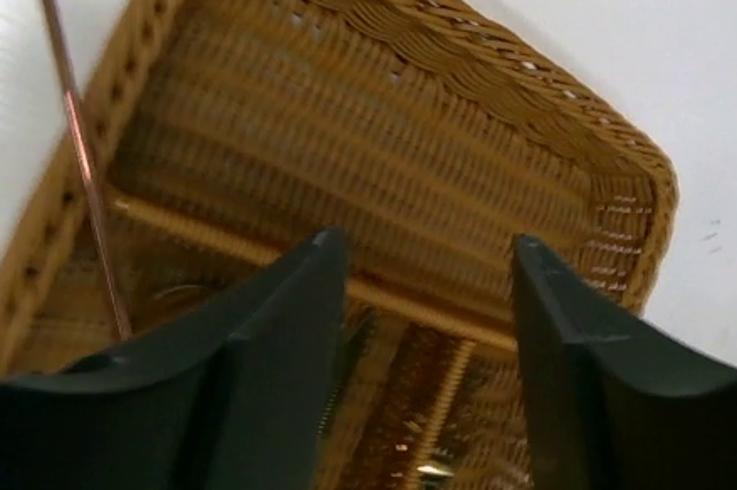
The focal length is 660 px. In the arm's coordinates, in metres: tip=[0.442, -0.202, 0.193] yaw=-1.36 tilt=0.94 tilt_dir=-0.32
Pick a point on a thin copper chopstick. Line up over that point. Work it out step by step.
Thin copper chopstick: pixel (93, 195)
Where the gripper would land: (217, 172)
Gap right in the image ≈ -0.054 m
Gap up in the image ≈ 0.000 m
Image right, in the arm's axes = (cos(yaw), sin(yaw)) = (cos(-1.36), sin(-1.36)) = (0.209, -0.978)
Image up, in the arm's axes = (-sin(yaw), cos(yaw)) = (0.978, 0.209)
Move = gap right × image right + gap up × image up = -0.054 × (0.209, -0.978) + 0.000 × (0.978, 0.209) = (-0.011, 0.053) m
Target = tip + move = (0.442, -0.202) + (-0.011, 0.053) = (0.431, -0.149) m
Distance to move = √((-0.011)² + 0.053²) = 0.054 m
Lined up to begin with (within 0.02 m)? 0.054 ≥ 0.02, so no
